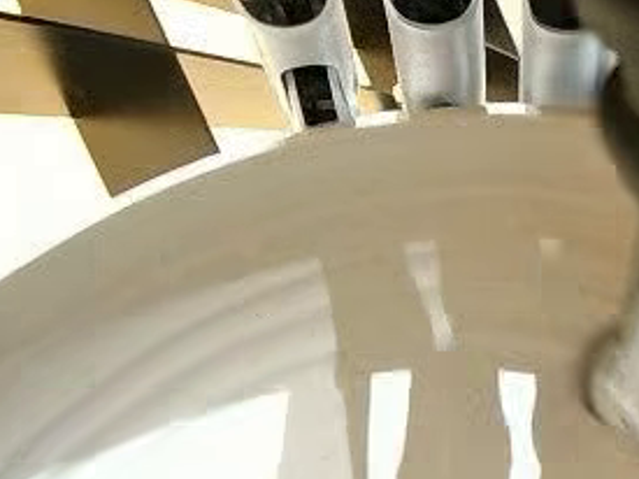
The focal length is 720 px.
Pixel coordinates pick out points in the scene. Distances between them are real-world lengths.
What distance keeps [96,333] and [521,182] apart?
6.3 centimetres

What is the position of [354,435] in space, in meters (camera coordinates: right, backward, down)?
(0.005, -0.106, 0.029)

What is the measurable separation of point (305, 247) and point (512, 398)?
38 mm

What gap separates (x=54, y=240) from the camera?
107 millimetres

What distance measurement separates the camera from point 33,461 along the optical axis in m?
0.107

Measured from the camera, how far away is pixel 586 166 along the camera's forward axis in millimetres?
97

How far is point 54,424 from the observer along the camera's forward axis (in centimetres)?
10.9

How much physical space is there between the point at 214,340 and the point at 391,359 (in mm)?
27

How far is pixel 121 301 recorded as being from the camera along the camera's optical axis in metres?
0.109

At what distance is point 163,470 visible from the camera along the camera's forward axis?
112 millimetres

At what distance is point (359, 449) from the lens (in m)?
0.104

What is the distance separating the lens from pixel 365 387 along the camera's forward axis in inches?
4.25

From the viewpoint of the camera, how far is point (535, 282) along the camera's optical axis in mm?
103

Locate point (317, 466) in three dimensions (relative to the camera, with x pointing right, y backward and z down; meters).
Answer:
(0.000, -0.106, 0.033)

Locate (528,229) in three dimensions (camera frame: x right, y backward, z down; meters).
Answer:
(0.030, -0.103, -0.002)
